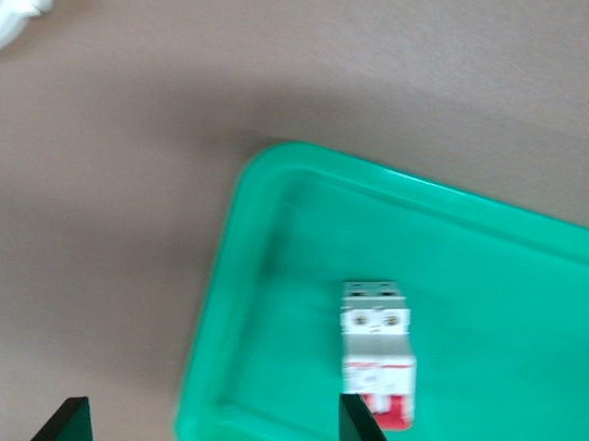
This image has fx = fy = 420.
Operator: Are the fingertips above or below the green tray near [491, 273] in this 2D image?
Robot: below
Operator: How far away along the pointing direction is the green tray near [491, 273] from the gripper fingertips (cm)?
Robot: 10.0
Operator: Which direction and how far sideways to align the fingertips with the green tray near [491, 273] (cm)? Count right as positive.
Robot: 16.7
